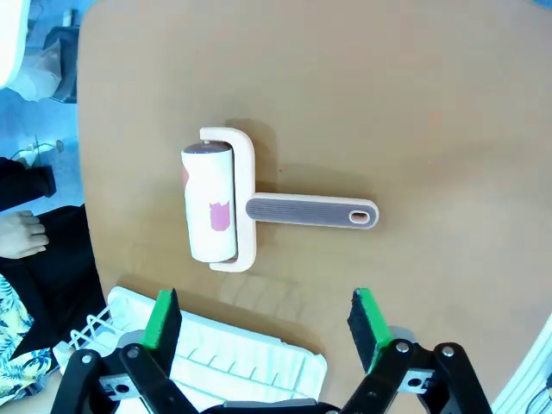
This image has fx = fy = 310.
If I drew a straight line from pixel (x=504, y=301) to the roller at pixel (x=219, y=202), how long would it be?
0.286 m
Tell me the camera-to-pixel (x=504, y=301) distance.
0.243 m
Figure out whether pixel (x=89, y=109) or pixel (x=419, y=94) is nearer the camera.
pixel (x=419, y=94)
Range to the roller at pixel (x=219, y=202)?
0.250 m
